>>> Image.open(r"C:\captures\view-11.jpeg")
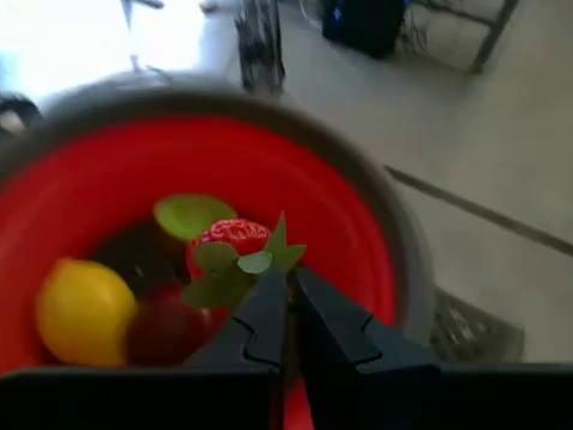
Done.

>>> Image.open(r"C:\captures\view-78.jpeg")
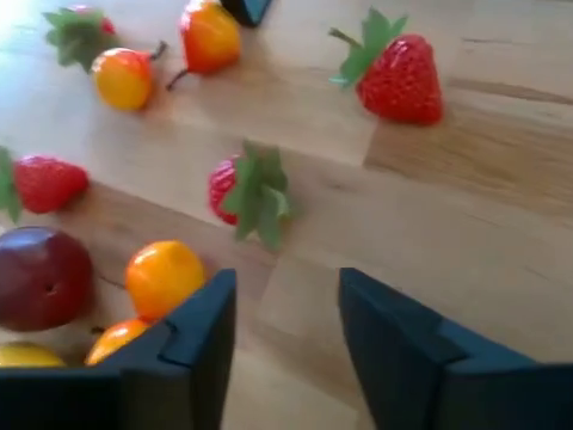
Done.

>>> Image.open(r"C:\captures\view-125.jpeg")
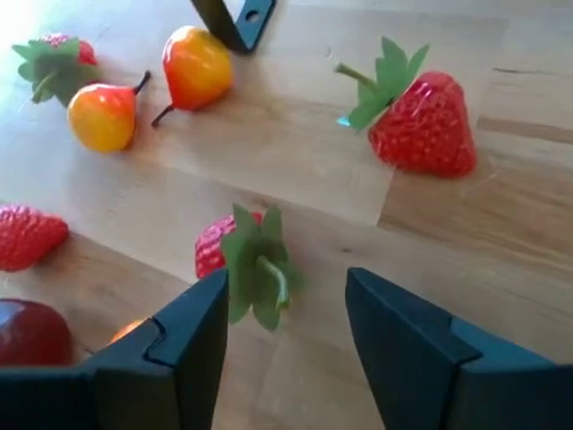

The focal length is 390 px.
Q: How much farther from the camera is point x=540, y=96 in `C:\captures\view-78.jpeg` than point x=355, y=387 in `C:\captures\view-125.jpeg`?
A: 0.1 ft
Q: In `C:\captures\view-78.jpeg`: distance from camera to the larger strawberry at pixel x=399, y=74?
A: 0.5 ft
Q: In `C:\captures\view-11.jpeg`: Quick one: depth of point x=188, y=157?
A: 0.7 ft
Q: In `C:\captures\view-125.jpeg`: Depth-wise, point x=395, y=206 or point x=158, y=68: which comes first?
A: point x=395, y=206
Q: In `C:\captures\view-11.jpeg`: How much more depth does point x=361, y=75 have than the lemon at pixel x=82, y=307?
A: 7.2 ft
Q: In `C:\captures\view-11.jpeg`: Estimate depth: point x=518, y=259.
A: 5.1 ft
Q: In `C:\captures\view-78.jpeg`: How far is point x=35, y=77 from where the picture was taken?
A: 0.8 ft
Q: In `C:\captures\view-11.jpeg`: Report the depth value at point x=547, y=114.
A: 7.6 ft
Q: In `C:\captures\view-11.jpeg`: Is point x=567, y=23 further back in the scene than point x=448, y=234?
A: yep
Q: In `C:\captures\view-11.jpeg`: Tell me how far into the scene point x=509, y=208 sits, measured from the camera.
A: 5.7 ft
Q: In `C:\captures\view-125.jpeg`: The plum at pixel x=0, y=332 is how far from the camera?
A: 0.4 ft
